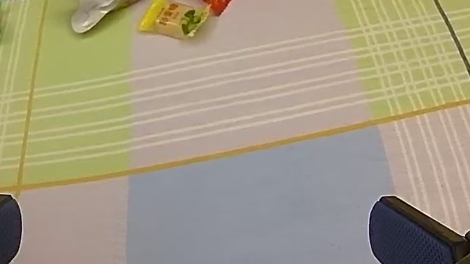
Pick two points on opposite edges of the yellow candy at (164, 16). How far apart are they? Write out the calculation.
Actual size: about 4.4 cm
Edges: (144, 12), (203, 26)
Size in pixels = sqrt((203 - 144)^2 + (26 - 12)^2) = 61 px
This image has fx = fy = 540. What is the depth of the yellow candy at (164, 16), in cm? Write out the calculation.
Distance from the camera = focal length * actual size / size in pixels = 540 * 4.4 / 61 = 39.0 cm
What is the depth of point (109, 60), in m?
0.363
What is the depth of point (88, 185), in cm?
30.5
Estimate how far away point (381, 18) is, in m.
0.350
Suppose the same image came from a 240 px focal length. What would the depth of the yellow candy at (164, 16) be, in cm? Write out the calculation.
Distance from the camera = focal length * actual size / size in pixels = 240 * 4.4 / 61 = 17.3 cm
